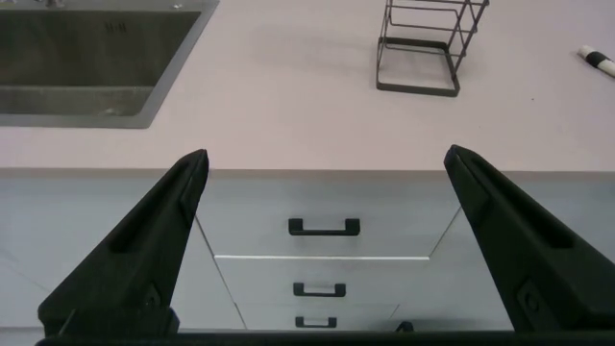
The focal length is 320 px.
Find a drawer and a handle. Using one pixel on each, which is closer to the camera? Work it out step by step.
Drawer: pixel (265, 317), depth ≈ 79.5 cm
Handle: pixel (295, 222), depth ≈ 45.2 cm
Comparison: 45.2 < 79.5
Closer to the camera: handle
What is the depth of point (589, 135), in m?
0.404
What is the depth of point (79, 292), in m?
0.068
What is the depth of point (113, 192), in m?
0.400
